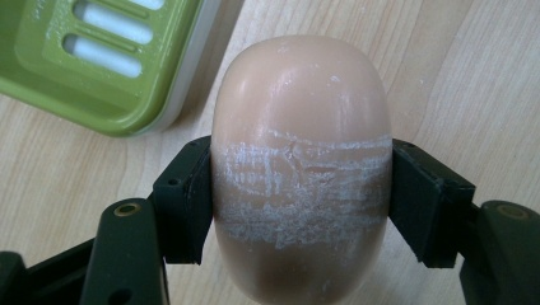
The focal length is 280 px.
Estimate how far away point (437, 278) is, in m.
0.152
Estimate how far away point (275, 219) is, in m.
0.069
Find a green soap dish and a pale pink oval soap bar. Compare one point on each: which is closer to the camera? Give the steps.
Green soap dish: pixel (99, 56), depth: about 13.5 cm
Pale pink oval soap bar: pixel (301, 149), depth: about 6.5 cm
Compare the depths: 6.5 < 13.5
Closer to the camera: pale pink oval soap bar
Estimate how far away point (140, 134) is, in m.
0.116
